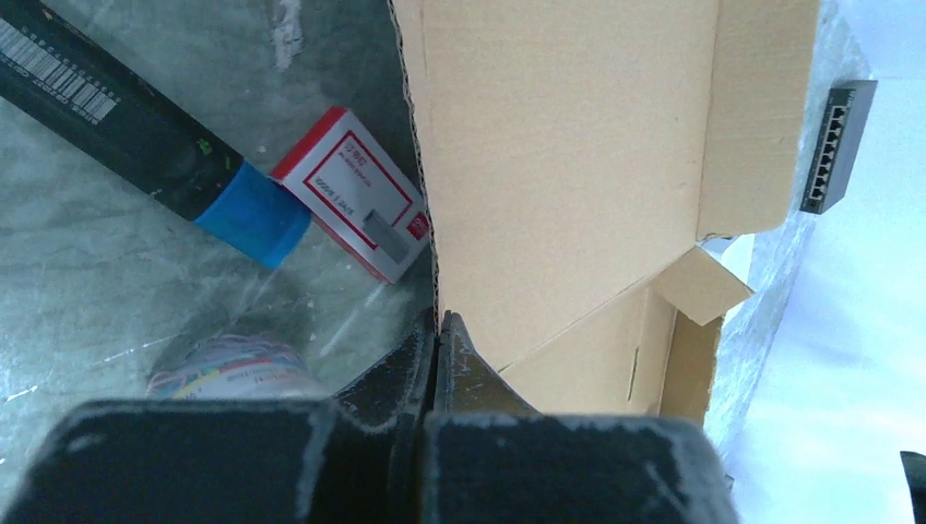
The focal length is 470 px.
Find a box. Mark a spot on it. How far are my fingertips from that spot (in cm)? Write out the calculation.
Where the fingertips would meet: pixel (442, 320), depth ≈ 14.9 cm
Box: pixel (339, 174), depth ≈ 17.7 cm
Forward = object depth - fingertip depth = 17.7 - 14.9 = 2.8 cm
Right of the fingertips ≈ -4.0 cm
Down from the fingertips ≈ -5.2 cm
Straight-line distance = √(forward² + right² + down²) = √(2.8² + (-4.0)² + (-5.2)²) = 7.1 cm
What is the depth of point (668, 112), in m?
0.276
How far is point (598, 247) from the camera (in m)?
0.275
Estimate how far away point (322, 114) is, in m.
0.181
